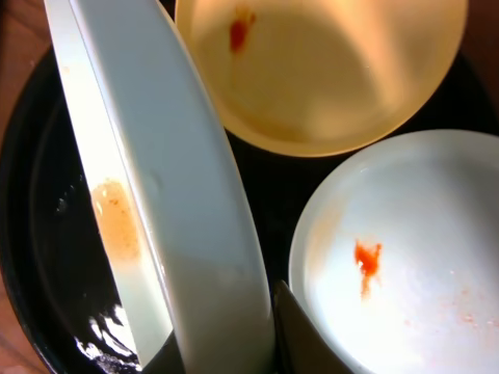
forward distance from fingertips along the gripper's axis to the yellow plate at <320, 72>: 18.2 centimeters
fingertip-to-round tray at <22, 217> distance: 22.9 centimeters
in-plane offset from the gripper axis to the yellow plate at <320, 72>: right by 6.2 centimeters, then up by 4.5 centimeters
